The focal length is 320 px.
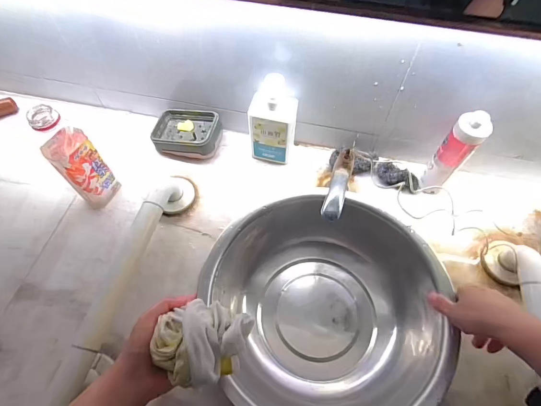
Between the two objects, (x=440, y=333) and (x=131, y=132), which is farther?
(x=131, y=132)

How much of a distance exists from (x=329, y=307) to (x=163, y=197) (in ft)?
1.137

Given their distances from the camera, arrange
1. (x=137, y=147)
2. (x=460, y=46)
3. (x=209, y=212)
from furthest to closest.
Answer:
(x=137, y=147) → (x=209, y=212) → (x=460, y=46)

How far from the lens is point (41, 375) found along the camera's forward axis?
464mm

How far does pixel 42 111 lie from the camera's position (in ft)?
1.481

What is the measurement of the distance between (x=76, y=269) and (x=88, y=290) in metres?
0.042

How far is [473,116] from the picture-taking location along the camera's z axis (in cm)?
48.4

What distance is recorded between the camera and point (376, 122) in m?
0.584

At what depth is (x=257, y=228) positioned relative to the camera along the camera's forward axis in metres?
0.533

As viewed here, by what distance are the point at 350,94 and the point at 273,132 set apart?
0.485 feet

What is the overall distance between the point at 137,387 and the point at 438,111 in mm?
591

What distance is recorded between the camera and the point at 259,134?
0.594 m

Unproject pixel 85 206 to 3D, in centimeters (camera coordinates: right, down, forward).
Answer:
(-34.5, 0.6, 59.7)

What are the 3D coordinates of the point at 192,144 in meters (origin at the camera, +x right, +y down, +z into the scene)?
(-0.153, -0.115, 0.632)

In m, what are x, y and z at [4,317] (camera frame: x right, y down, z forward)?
(-0.415, 0.179, 0.501)

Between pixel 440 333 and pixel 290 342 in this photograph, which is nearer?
pixel 440 333

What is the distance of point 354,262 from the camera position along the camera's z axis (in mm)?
597

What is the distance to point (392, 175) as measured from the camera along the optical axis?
2.004 ft

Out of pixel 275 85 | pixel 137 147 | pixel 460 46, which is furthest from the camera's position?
pixel 137 147

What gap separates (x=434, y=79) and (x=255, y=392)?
1.738 feet

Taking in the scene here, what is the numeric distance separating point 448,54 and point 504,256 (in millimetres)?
334

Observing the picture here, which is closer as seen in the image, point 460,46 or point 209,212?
point 460,46

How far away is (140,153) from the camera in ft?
2.152
